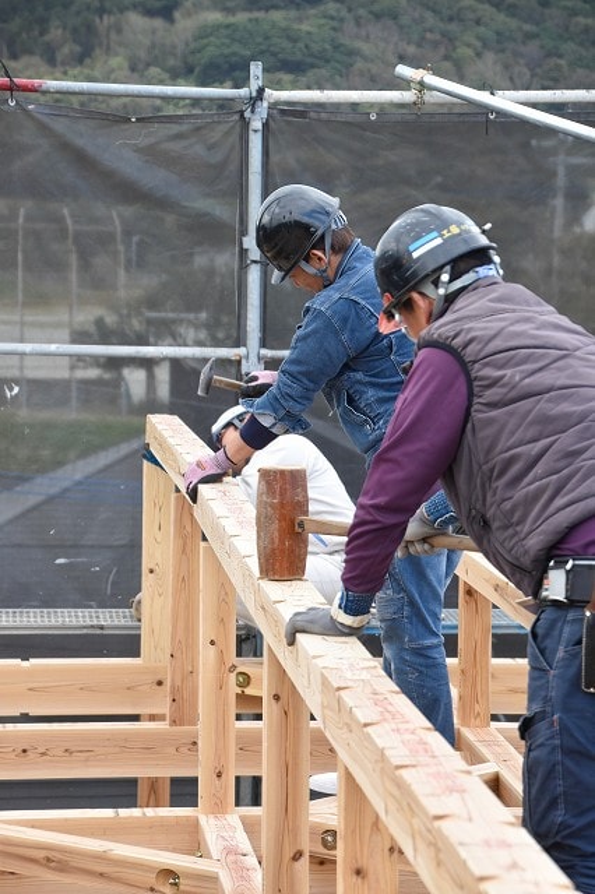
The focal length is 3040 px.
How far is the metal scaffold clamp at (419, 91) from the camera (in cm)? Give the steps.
Edges: (422, 68), (418, 110)
Real size ≈ 19.0 cm
Size in the image = √((422 − 418)² + (110 − 68)²) = 42 px
Distance from the camera = focal length × real size / size in the image = 3040 × 19.0 / 42 = 1375.2 cm
